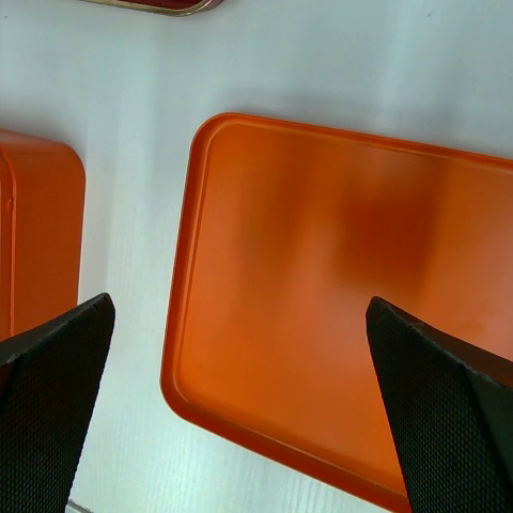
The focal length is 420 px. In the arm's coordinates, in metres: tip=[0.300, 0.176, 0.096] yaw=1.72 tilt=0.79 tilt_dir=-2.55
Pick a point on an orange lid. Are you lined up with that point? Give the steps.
Orange lid: pixel (310, 221)
Where the gripper would land if it went straight down: (300, 266)
Offset right in the picture ≈ 0.005 m
Offset up in the picture ≈ 0.024 m
Picture right, in the arm's axes = (cos(yaw), sin(yaw)) = (cos(1.72), sin(1.72)) = (-0.149, 0.989)
Picture up, in the arm's axes = (-sin(yaw), cos(yaw)) = (-0.989, -0.149)
Move = offset right × picture right + offset up × picture up = 0.005 × (-0.149, 0.989) + 0.024 × (-0.989, -0.149) = (-0.024, 0.001) m
New position = tip + move = (0.300, 0.176) + (-0.024, 0.001) = (0.276, 0.177) m
Length of the move = √((-0.024)² + 0.001²) = 0.024 m
Lined up (within 0.02 m)? 0.024 ≥ 0.02, so no
